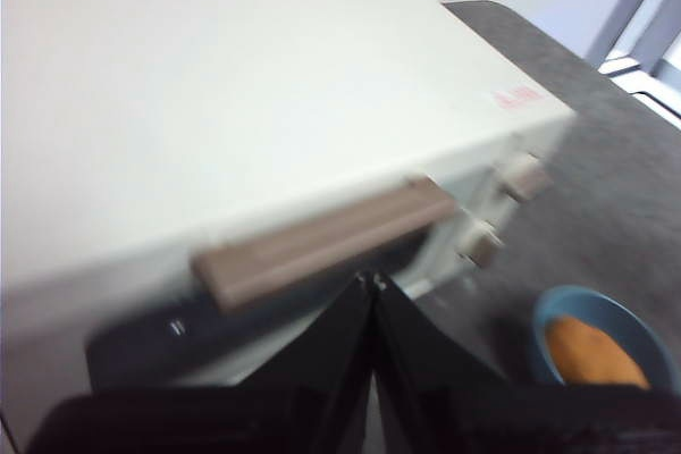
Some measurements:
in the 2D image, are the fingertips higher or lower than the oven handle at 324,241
In the 2D image, the fingertips appear lower than the oven handle at 324,241.

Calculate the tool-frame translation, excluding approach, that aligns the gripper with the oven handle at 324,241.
It's 2.3 cm to the left and 3.8 cm down in the gripper's frame.

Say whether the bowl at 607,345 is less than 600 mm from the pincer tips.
yes

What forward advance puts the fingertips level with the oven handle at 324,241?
Looks like 10.8 cm.

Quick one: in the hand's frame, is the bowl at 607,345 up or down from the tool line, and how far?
The gripper's vertical error to the bowl at 607,345, expressed in its own frame, is 19.9 cm down.

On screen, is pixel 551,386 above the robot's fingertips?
No.

